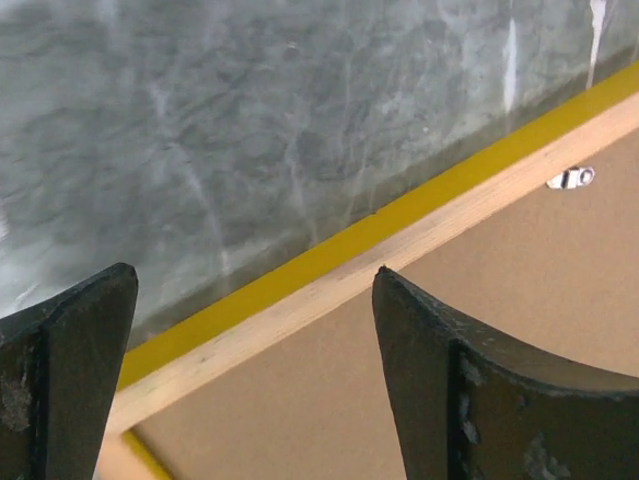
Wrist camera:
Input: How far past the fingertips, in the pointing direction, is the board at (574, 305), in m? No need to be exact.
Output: ~0.03 m
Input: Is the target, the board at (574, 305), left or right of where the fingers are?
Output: right
